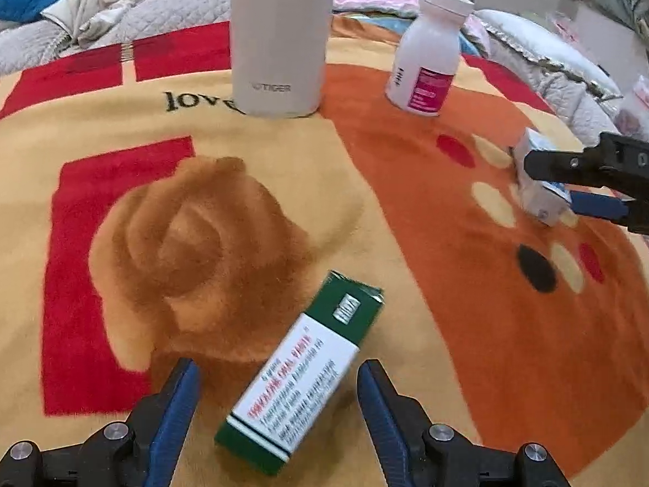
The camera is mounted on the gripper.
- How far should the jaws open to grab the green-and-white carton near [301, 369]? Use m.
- About 0.024 m.
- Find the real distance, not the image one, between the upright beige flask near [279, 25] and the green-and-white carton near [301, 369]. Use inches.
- About 7.1 in.
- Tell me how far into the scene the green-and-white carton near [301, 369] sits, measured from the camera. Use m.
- About 0.109 m.
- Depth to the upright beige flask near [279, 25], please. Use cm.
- About 15.1 cm.
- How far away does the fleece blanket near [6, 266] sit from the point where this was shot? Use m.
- About 0.140 m.
